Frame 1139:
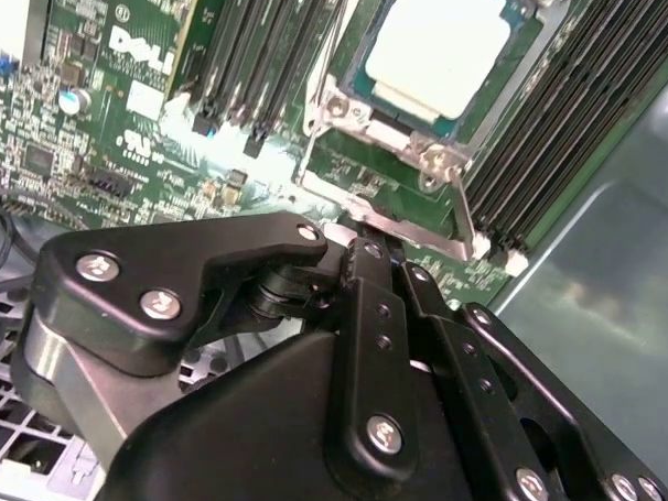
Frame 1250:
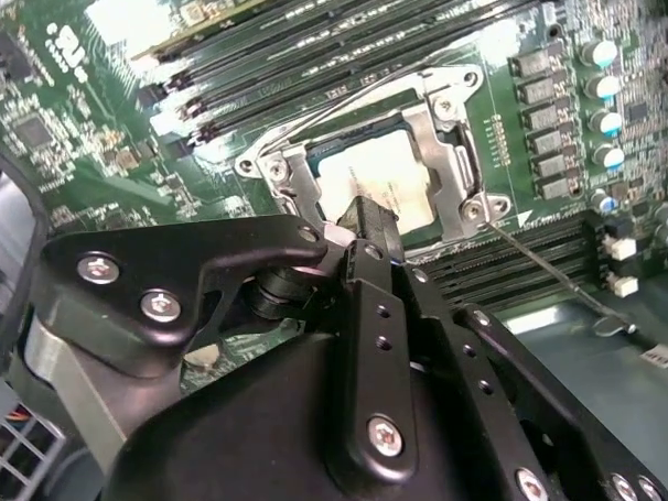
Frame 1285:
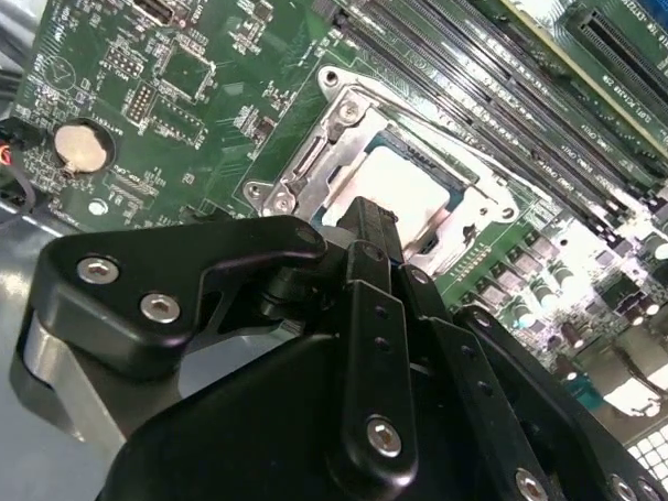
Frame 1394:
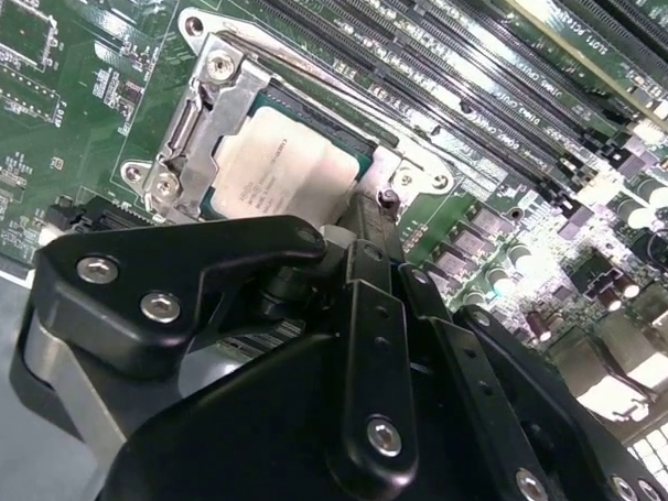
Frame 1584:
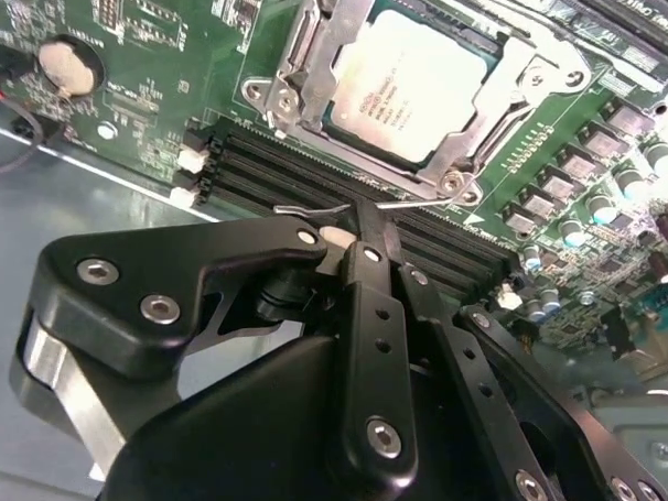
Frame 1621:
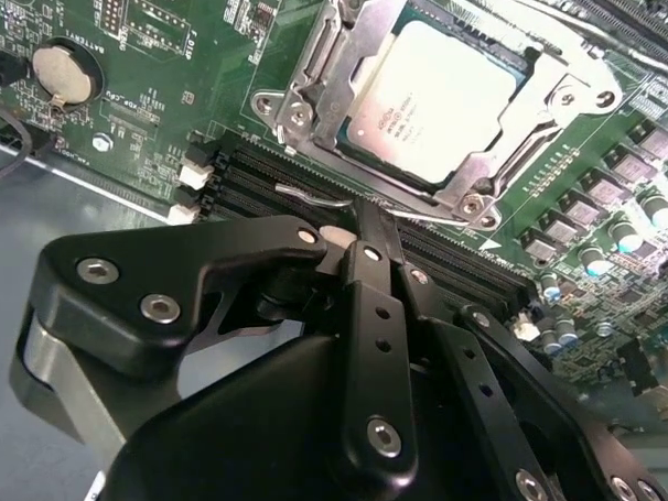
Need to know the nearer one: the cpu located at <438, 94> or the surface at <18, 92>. The cpu located at <438, 94>
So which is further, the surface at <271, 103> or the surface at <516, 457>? The surface at <271, 103>
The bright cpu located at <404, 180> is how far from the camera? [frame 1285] 17.6 cm
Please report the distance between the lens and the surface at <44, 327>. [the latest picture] 6.9 cm
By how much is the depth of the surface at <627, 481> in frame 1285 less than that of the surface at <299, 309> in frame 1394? 3.1 cm
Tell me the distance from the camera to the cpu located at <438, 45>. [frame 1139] 16.0 cm
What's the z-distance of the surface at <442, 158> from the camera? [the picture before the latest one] 16.3 cm
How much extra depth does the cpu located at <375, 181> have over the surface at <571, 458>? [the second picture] 9.0 cm
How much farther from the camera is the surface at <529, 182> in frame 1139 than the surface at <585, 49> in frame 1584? 5.7 cm
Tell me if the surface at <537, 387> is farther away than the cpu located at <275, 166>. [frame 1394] No
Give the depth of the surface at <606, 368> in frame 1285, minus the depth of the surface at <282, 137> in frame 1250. 3.7 cm
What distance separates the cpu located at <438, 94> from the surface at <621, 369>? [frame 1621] 17.1 cm
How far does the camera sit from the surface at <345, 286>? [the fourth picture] 10.1 cm
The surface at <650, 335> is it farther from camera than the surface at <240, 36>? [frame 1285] Yes
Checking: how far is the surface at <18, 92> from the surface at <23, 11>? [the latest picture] 3.3 cm
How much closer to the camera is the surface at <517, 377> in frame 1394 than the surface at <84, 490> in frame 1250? 13.6 cm
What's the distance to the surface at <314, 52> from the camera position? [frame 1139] 16.9 cm
